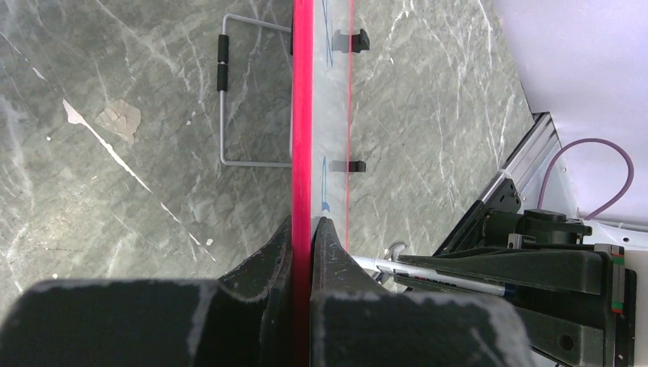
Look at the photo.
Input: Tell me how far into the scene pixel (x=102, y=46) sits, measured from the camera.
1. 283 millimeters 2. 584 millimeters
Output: 1
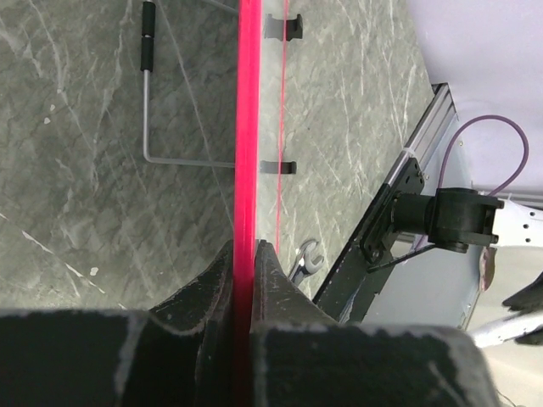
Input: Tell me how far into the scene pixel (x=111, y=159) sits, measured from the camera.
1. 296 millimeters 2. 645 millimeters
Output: 1
